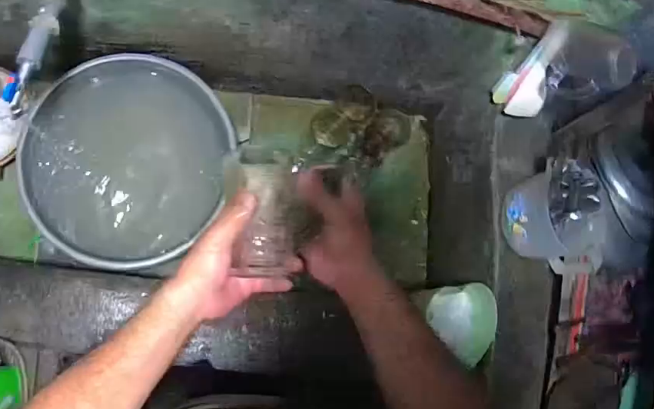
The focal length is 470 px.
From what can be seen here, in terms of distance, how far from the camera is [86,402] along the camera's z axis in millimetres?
339

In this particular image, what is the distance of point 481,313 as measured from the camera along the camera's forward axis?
73.0cm

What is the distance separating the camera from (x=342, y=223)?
18.43 inches

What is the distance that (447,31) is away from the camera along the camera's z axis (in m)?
0.730

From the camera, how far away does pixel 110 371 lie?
14.58 inches

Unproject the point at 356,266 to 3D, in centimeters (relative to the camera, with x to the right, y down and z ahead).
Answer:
(3.1, 6.1, 47.4)

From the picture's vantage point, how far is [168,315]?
16.72 inches

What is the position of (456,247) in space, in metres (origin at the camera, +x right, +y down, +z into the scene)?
(0.263, 0.083, 0.920)

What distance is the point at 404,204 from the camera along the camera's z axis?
104.1cm

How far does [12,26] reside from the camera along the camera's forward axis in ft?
2.050

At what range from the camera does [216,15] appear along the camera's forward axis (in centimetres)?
69.3
